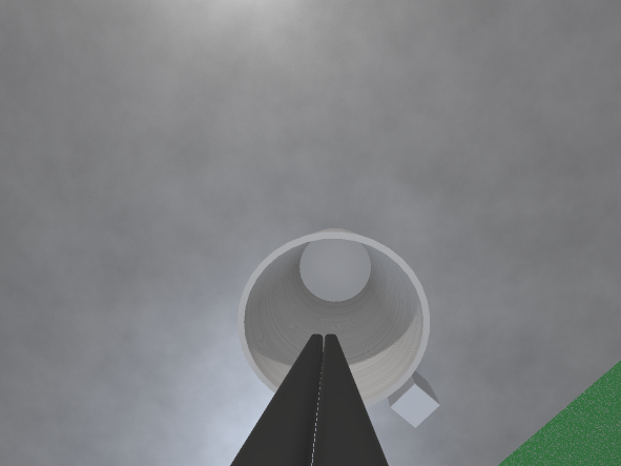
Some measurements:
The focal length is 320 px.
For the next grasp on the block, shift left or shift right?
Right
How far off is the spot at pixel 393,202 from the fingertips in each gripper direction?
4.9 centimetres to the right, then 6.3 centimetres up, then 10.7 centimetres forward
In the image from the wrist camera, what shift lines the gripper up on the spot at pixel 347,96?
1.3 centimetres to the right, then 14.0 centimetres up
